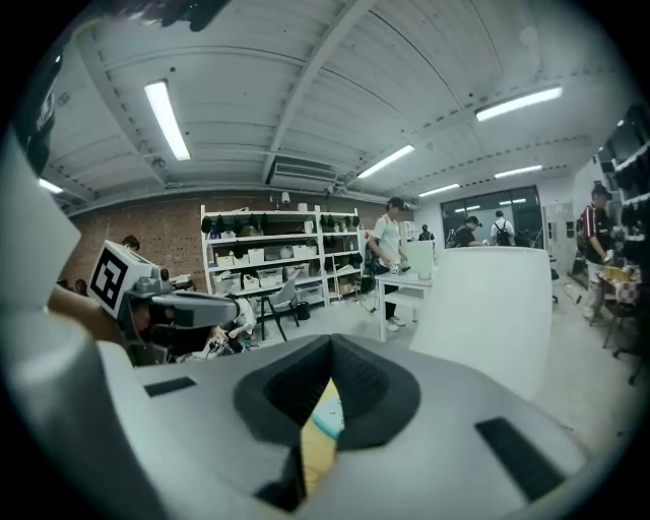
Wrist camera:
Please report the distance between the lens and the spot at pixel (248, 149). Report lengths in centimetres. Format: JSON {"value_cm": 181}
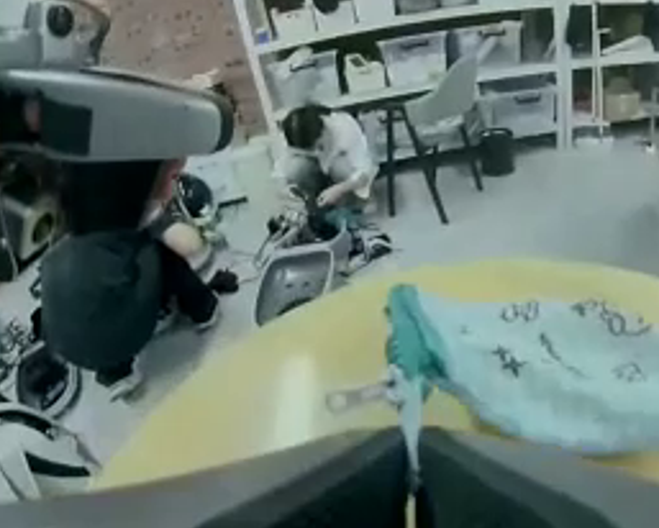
Please report the distance between the lens and the spot at pixel (557, 65). Report lengths in centimetres. Format: JSON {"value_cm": 205}
